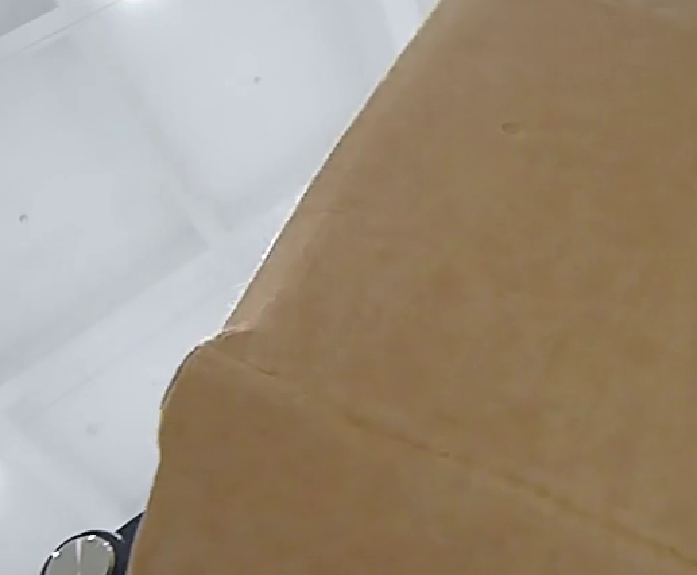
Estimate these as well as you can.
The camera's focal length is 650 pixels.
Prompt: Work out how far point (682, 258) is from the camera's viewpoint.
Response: Approx. 6.5 centimeters

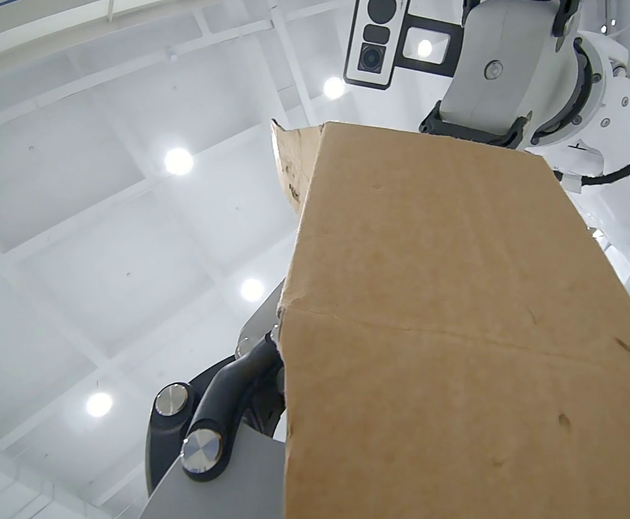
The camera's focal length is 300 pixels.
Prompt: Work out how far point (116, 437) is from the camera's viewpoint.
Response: Approx. 437.6 centimeters

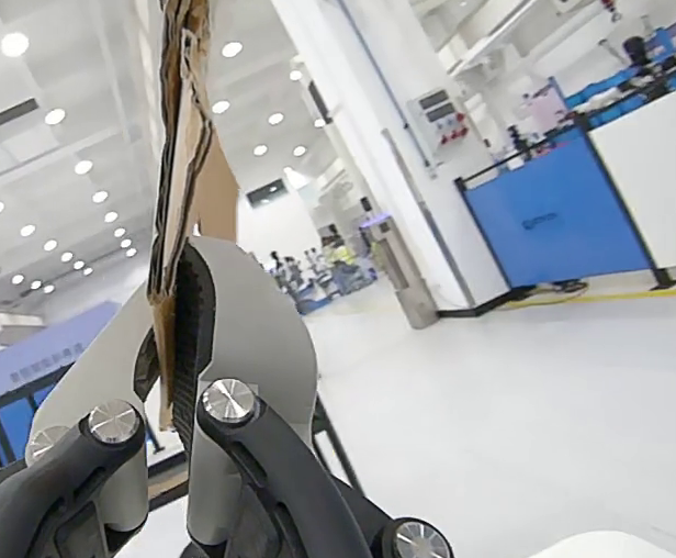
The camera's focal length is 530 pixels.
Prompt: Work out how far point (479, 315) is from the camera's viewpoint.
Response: Approx. 450.3 centimeters

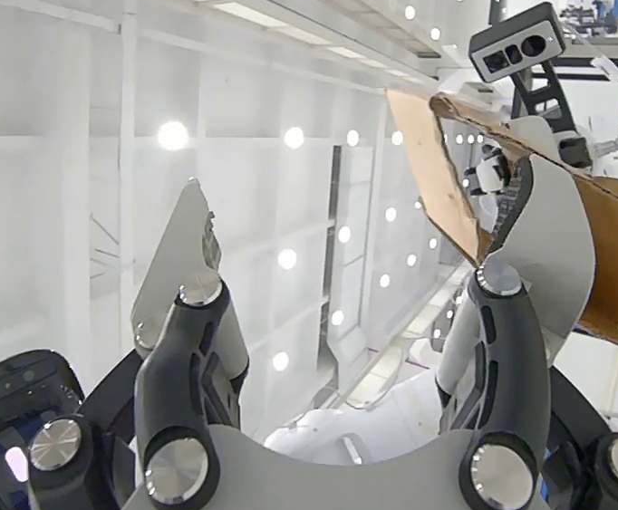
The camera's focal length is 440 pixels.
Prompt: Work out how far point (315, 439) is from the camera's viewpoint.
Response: Approx. 64.9 centimeters

